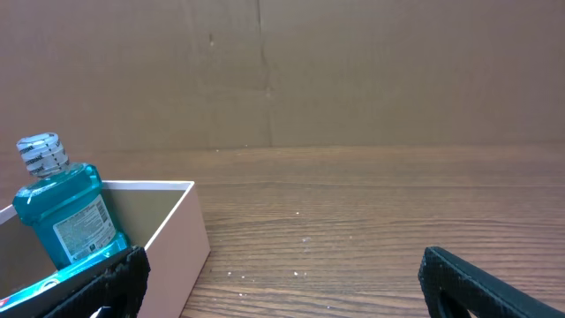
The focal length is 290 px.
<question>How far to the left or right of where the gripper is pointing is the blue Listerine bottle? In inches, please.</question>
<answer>8.4 to the left</answer>
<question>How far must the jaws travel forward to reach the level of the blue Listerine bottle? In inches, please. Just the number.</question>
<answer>6.1</answer>
